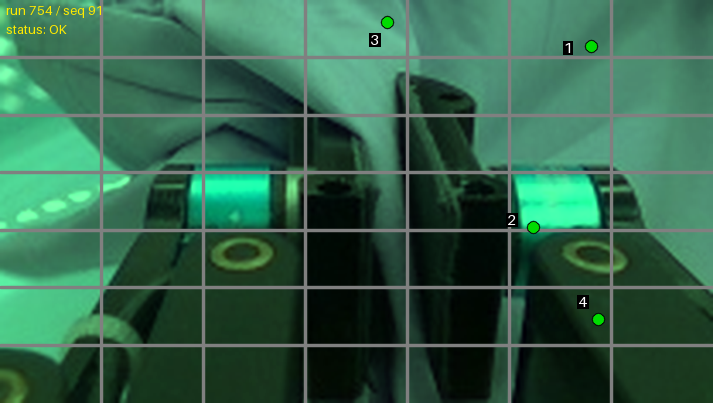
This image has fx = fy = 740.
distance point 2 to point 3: 63 millimetres.
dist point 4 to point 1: 125 millimetres.
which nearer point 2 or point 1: Point 2.
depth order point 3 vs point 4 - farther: Point 3.
